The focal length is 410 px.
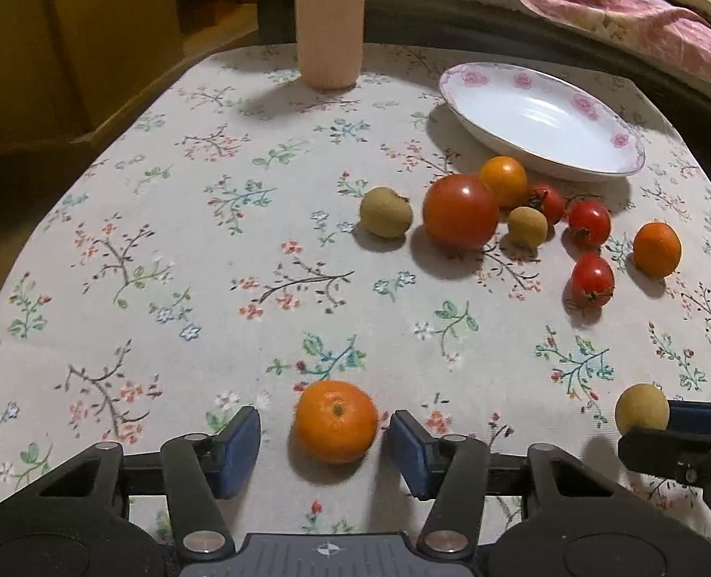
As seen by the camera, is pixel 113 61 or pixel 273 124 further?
pixel 113 61

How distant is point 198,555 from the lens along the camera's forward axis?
0.171ft

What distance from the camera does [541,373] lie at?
0.18 metres

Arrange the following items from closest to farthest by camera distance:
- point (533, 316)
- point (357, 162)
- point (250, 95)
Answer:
1. point (533, 316)
2. point (357, 162)
3. point (250, 95)

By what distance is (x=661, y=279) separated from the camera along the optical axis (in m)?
0.22

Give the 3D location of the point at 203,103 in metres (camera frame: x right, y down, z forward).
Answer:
(-0.131, -0.168, 0.323)

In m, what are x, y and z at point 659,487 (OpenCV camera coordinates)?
(0.152, 0.092, 0.142)

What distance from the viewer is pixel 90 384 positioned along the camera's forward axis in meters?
0.16

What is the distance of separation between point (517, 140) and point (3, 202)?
96.9 centimetres

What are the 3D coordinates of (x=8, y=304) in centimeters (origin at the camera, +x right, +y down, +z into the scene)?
(-20.5, 0.4, 18.0)

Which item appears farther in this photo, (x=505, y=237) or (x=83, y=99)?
(x=83, y=99)

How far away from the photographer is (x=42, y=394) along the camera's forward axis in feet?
0.50

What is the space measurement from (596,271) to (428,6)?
0.34 meters

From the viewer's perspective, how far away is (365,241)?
8.86 inches

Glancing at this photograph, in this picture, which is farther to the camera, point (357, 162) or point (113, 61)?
point (113, 61)

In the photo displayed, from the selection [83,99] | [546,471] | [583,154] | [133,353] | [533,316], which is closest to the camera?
[546,471]

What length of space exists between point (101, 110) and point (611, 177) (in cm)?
72.1

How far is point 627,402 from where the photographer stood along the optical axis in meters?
0.14

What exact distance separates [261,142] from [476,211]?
16.7 cm

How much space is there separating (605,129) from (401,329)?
29.2cm

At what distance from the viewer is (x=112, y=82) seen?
561 mm

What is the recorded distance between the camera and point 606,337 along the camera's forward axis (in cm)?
19.4

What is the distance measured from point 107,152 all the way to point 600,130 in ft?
1.39
